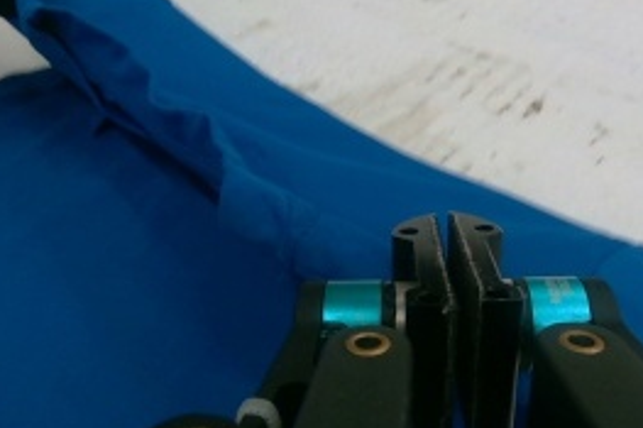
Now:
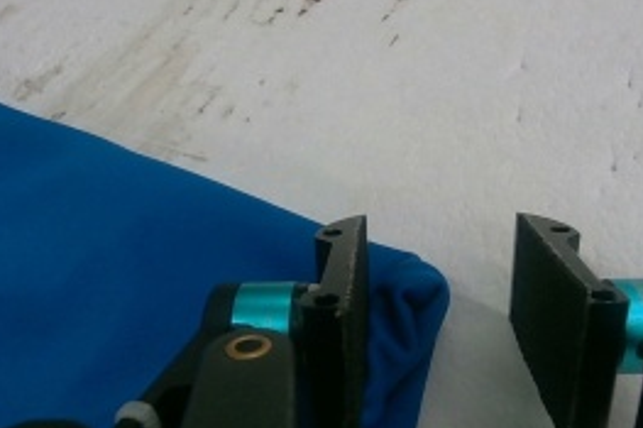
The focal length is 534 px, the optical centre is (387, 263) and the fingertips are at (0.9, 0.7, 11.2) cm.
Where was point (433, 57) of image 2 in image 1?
[630, 183]
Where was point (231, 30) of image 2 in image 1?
[466, 108]
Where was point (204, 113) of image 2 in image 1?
[447, 162]
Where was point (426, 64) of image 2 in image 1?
[624, 187]
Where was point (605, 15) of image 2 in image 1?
out of view
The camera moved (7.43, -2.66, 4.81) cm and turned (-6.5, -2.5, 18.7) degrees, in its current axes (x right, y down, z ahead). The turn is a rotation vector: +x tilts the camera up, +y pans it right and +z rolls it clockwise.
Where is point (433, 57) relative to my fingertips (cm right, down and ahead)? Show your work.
In image 1: (630, 183)
Lens distortion: small
Without the rotation = (630, 183) rotated by (6.5, 2.5, -18.7) degrees = (616, 36)
Parallax in x = 616 - 433 = 183 px
Pixels from centre = 616 - 387 = 229 px
Depth = (focal length · move right - pixels from centre · move ahead) / parallax = (534 · 7.43 - 229 · 4.81) / 183 = (3967.62 - 1101.49) / 183 = 2866.13 / 183 = 15.7 cm
Right of the camera = (x - centre x) · depth / focal length = (433 - 387) · 15.7 / 534 = 1.4 cm
Down from the camera = (y - centre y) · depth / focal length = (57 - 263) · 15.7 / 534 = -6.1 cm
From the fingertips = (right, down, depth) - fingertips = (1.4, -6.1, 15.7) - (0.9, 0.7, 11.2) = (0.5, -6.8, 4.5) cm
If I closed now, would that point be between the fingertips? no
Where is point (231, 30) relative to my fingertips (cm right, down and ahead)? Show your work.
In image 1: (466, 108)
Lens distortion: small
Without the rotation = (466, 108) rotated by (6.5, 2.5, -18.7) degrees = (427, 18)
Parallax in x = 427 - 231 = 196 px
Pixels from centre = 427 - 387 = 40 px
Depth = (focal length · move right - pixels from centre · move ahead) / parallax = (534 · 7.43 - 40 · 4.81) / 196 = (3967.62 - 192.4) / 196 = 3775.22 / 196 = 19.3 cm
Right of the camera = (x - centre x) · depth / focal length = (231 - 387) · 19.3 / 534 = -5.6 cm
Down from the camera = (y - centre y) · depth / focal length = (30 - 263) · 19.3 / 534 = -8.4 cm
From the fingertips = (right, down, depth) - fingertips = (-5.6, -8.4, 19.3) - (0.9, 0.7, 11.2) = (-6.5, -9.1, 8.1) cm
If I closed now, would that point be between the fingertips? no
